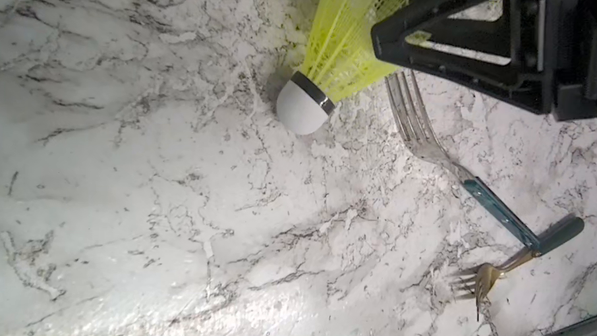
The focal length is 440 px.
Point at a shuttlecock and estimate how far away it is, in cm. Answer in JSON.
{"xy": [340, 69], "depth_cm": 21.4}
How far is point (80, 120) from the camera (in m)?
0.177
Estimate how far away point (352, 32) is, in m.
0.209
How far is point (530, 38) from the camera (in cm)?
17.0
